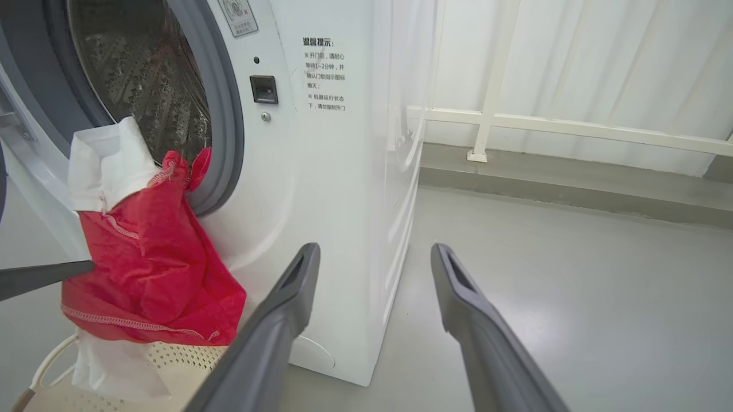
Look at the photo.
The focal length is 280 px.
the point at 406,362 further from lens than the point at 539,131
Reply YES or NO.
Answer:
NO.
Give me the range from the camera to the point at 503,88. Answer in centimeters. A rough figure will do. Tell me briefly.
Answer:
106 centimeters.
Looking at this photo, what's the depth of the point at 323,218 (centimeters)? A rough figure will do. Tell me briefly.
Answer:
Maybe 28 centimeters.
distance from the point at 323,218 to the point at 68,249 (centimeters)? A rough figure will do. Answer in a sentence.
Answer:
They're about 56 centimeters apart.
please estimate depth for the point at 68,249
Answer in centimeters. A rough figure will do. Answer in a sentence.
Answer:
The point at 68,249 sits about 50 centimeters away.
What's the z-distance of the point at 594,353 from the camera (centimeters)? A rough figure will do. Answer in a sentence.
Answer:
The camera is 55 centimeters from the point at 594,353.
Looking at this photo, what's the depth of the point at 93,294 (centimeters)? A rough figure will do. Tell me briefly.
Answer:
Somewhere near 28 centimeters.
